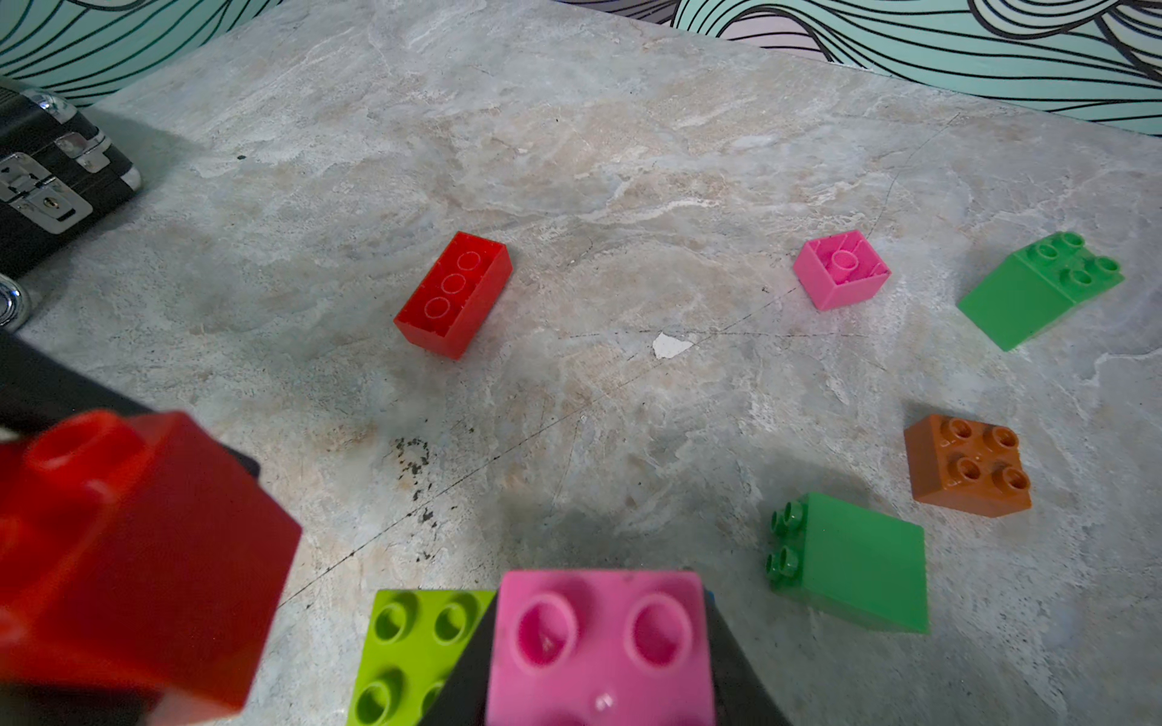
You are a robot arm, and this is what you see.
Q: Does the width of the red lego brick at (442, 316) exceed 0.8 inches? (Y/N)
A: Y
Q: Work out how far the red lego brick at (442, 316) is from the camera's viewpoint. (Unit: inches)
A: 8.2 inches
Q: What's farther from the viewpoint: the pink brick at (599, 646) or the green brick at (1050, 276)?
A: the green brick
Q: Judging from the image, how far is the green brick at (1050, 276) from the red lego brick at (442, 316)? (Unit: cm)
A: 29.2 centimetres
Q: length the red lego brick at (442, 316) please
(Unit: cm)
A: 6.7 centimetres
